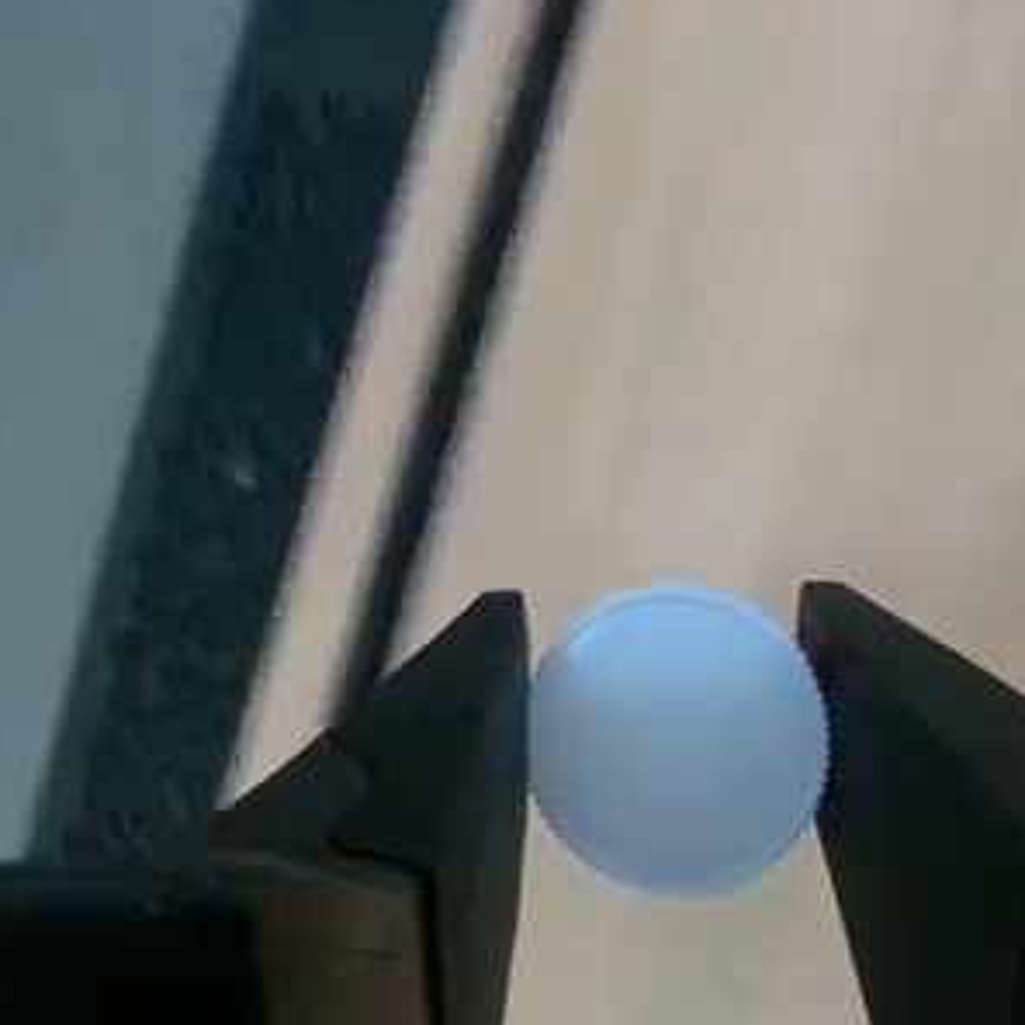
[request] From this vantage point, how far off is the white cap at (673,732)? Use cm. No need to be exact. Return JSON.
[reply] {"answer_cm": 9}
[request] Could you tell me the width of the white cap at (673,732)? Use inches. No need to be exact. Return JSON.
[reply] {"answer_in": 1}
